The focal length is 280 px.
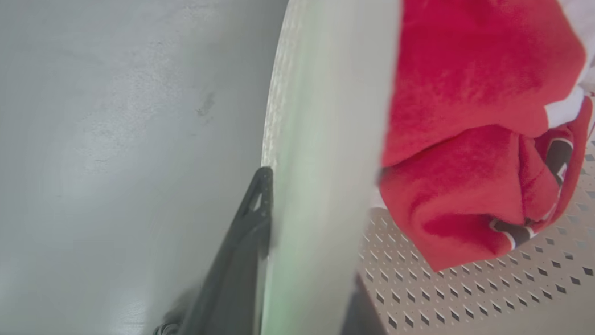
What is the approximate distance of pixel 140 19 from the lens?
155mm

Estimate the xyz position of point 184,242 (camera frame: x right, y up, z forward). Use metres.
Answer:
(-0.102, -0.067, 0.251)

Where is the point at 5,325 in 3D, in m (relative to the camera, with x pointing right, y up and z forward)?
(-0.310, -0.168, 0.274)

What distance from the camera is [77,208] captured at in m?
0.215

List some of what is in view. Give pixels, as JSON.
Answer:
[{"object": "white handle", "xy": [326, 101]}]

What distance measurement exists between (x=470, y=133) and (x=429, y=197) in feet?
0.141

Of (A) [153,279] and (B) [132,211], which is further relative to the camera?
(A) [153,279]

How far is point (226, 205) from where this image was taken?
236 mm

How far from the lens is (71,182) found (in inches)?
7.99

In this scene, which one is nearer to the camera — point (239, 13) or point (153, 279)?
point (239, 13)

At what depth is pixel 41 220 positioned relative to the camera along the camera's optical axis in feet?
0.708

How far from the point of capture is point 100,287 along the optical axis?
0.868 feet

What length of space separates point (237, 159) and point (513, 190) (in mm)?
181

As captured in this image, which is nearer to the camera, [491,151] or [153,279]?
[491,151]

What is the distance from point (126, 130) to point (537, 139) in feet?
0.907

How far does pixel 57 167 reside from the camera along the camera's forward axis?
0.639ft

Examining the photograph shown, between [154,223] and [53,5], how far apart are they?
167mm

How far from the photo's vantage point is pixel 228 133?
0.201m
